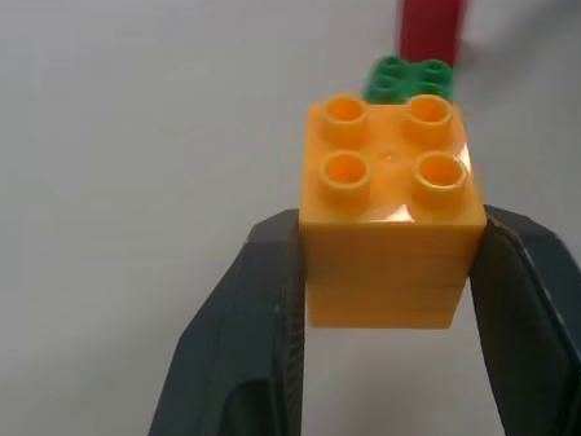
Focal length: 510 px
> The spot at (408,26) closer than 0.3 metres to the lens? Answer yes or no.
Yes.
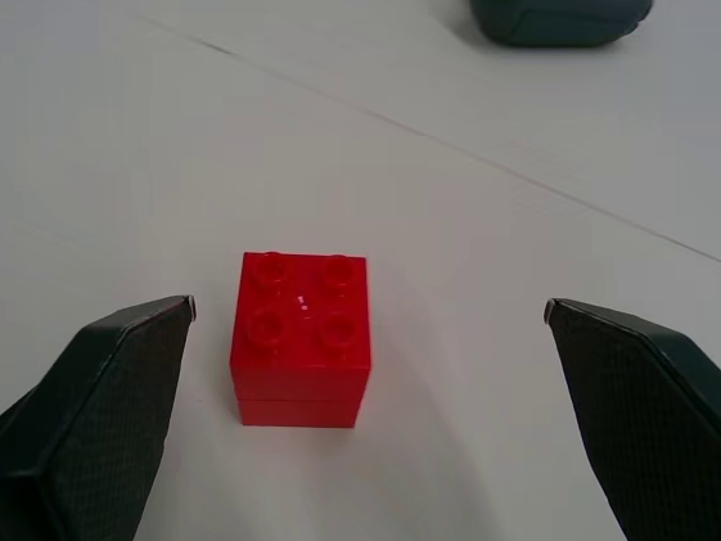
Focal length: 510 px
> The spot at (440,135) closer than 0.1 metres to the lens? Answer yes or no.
No.
